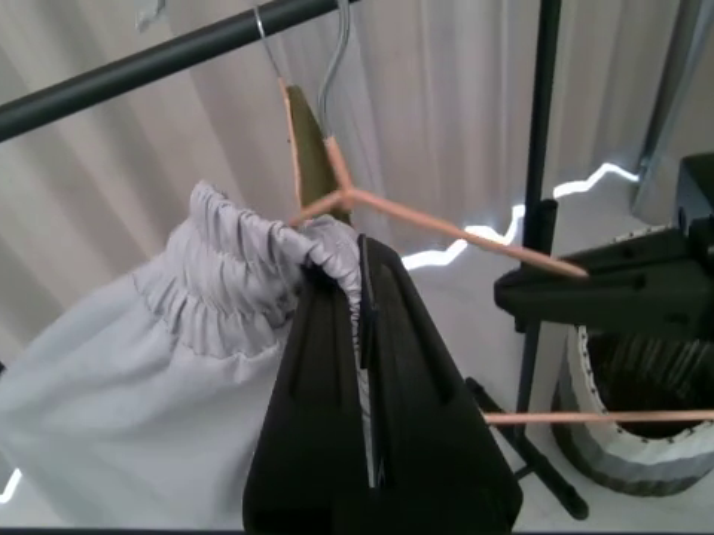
i need the depth for pixel (705,468)
Round it. Write numbers in words.
ninety-five centimetres

What's the camera's distance to pixel (472,195)? Round it. Write numbers in words.
one hundred sixty-two centimetres

What's the z-distance of pixel (701,52) from the camera? Round it. Write numbers in words.
one hundred thirty-seven centimetres

